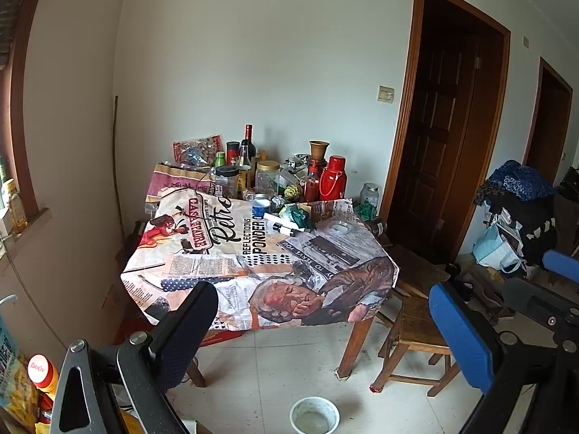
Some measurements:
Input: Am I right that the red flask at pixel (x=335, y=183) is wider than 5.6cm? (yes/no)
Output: yes
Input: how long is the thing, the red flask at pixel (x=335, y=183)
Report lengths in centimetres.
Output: 17.4cm.
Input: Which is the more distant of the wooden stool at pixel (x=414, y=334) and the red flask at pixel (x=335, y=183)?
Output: The red flask is the farther one.
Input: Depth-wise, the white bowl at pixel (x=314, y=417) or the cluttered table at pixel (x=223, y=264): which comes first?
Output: The cluttered table is closest.
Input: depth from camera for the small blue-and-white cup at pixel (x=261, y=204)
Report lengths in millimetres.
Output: That's 892mm.
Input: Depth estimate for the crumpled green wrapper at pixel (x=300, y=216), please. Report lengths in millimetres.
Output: About 747mm from the camera.
